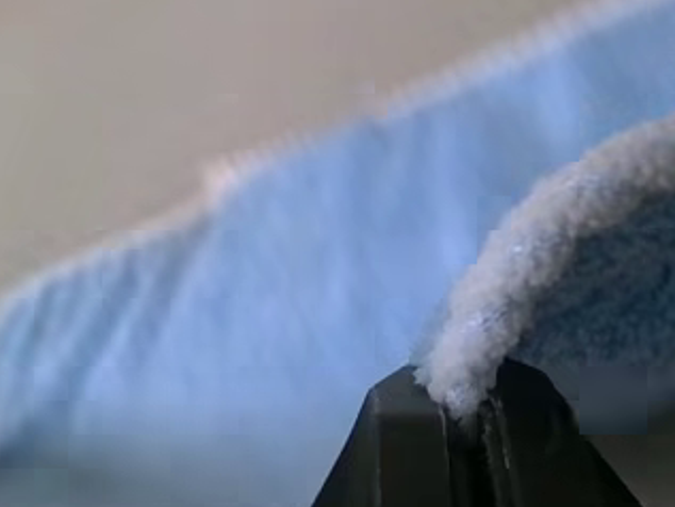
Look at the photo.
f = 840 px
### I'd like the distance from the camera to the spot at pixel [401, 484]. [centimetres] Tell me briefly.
The distance between the lens and the spot at pixel [401, 484] is 6.6 centimetres.

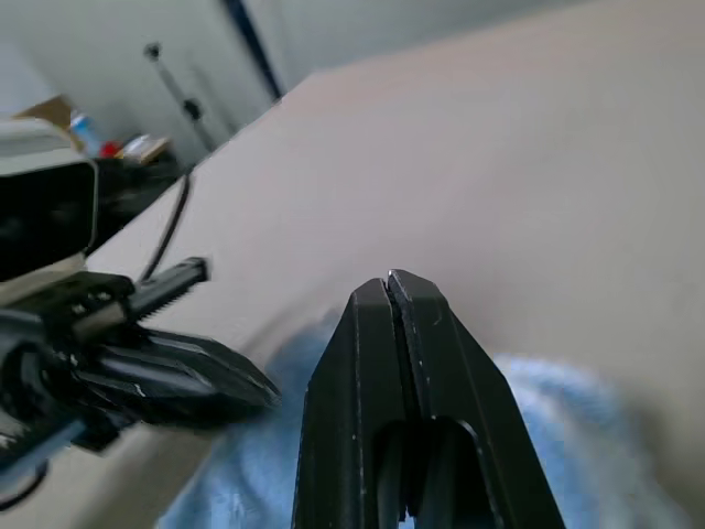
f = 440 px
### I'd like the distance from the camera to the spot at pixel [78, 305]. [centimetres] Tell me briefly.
The distance between the lens and the spot at pixel [78, 305] is 14.7 centimetres.

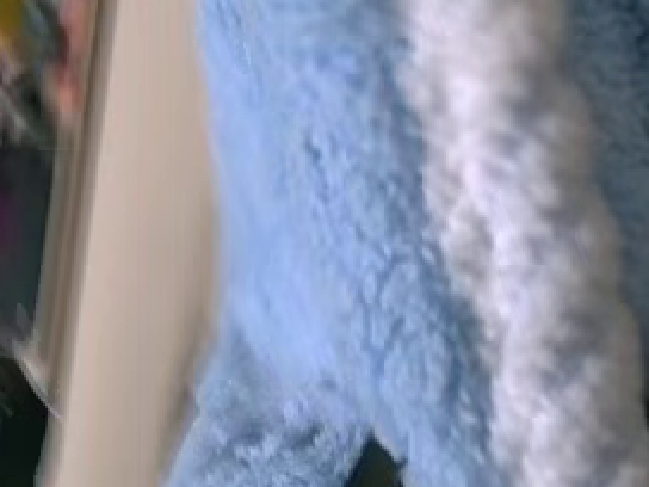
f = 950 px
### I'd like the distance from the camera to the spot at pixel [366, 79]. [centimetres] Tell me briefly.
The distance between the lens and the spot at pixel [366, 79] is 6.3 centimetres.

